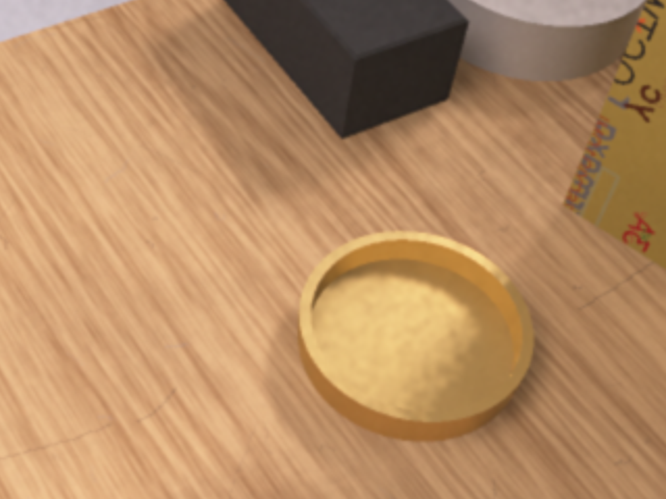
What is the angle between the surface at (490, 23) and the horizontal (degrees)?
Around 89°.
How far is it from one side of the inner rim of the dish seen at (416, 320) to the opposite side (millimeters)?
Around 46 millimeters.
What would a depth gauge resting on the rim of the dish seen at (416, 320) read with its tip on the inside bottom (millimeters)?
Around 7 millimeters.
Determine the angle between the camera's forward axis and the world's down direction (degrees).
Around 41°.
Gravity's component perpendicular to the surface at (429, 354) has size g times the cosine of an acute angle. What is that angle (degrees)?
Around 0°.
